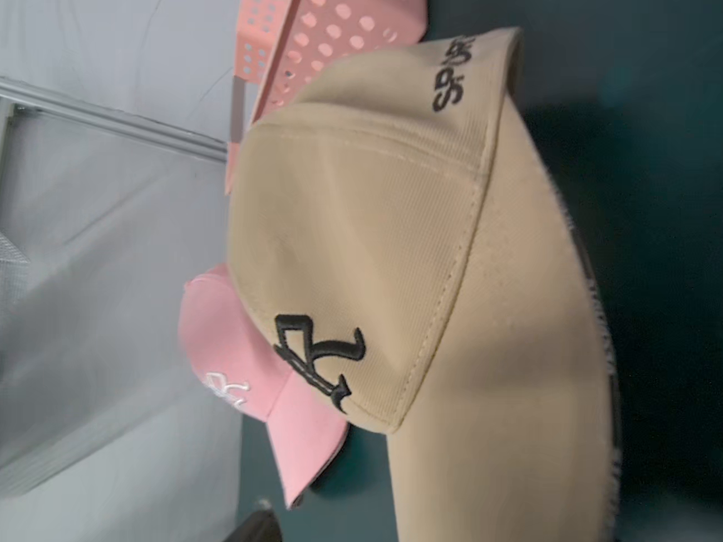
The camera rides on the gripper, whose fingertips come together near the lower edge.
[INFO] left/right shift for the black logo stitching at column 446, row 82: right: 10 mm
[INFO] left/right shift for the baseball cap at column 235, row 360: left: 154 mm
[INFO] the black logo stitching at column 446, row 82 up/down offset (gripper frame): up: 99 mm
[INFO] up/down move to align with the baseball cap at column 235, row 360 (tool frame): down: 84 mm
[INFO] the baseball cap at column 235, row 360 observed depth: 321 mm
